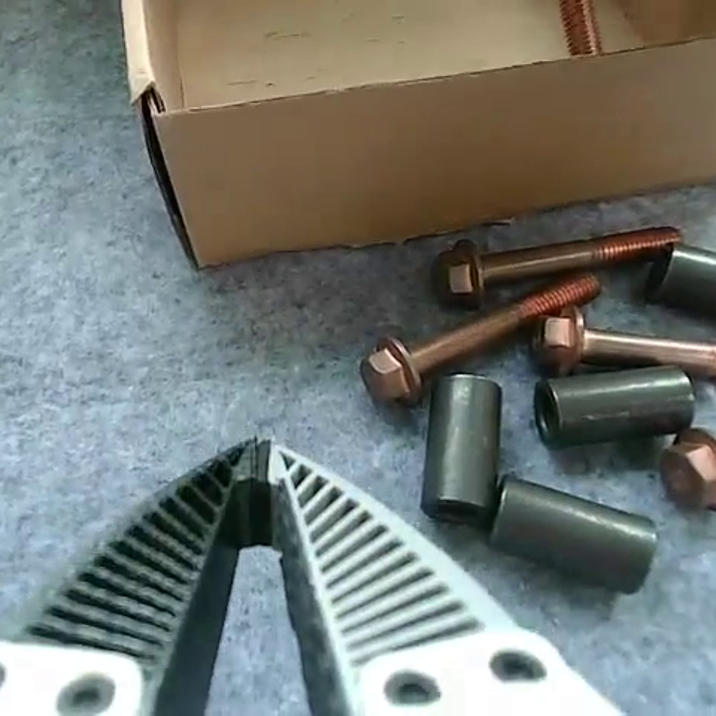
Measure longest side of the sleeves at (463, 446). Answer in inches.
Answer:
1.4
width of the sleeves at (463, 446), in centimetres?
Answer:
1.6
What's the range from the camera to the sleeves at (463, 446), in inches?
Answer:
6.1
